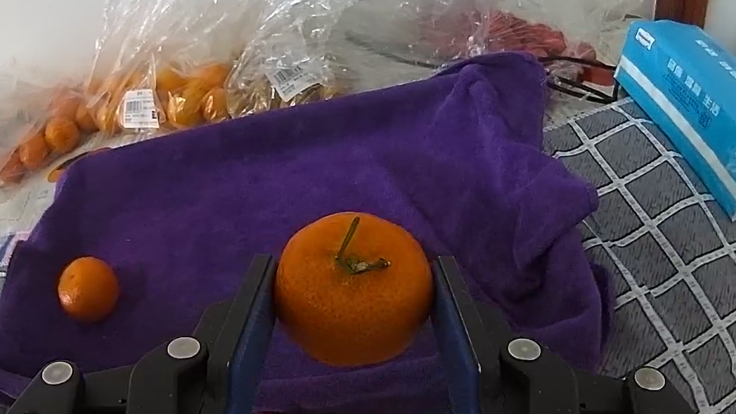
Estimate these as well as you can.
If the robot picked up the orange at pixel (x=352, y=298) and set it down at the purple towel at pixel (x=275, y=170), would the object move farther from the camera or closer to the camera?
farther
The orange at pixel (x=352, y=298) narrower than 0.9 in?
nope
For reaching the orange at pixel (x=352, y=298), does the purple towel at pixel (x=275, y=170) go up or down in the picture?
down
